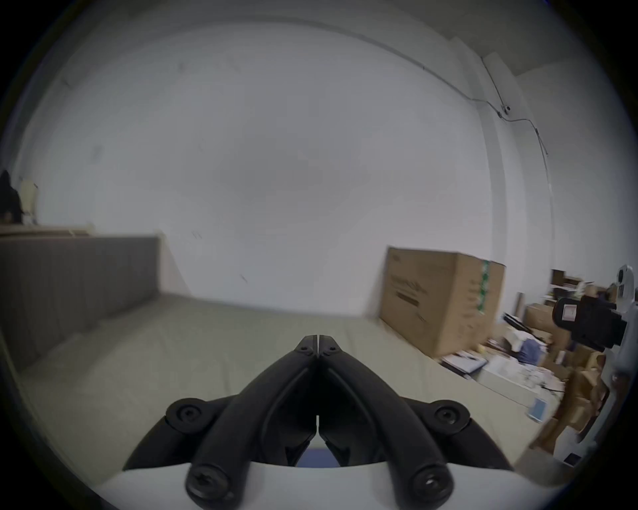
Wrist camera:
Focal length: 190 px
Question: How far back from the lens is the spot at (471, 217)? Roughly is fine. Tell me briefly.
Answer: 1469 mm, roughly.

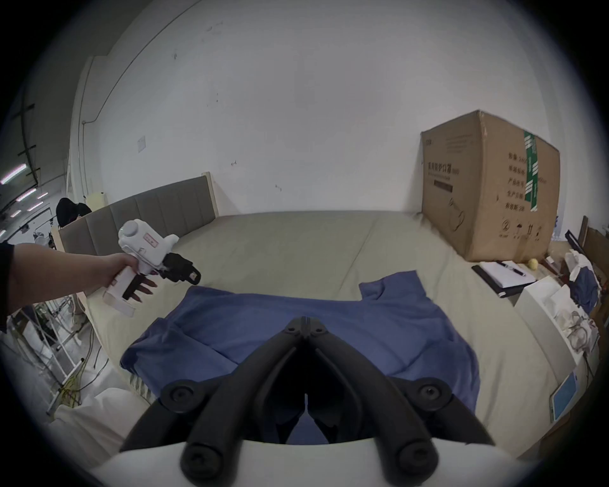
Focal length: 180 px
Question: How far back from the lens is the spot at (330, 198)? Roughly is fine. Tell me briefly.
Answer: 1117 mm, roughly.

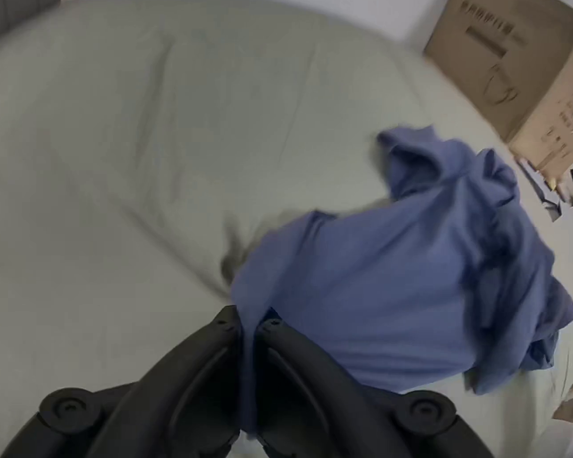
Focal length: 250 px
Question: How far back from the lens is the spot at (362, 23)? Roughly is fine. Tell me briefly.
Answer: 734 mm, roughly.

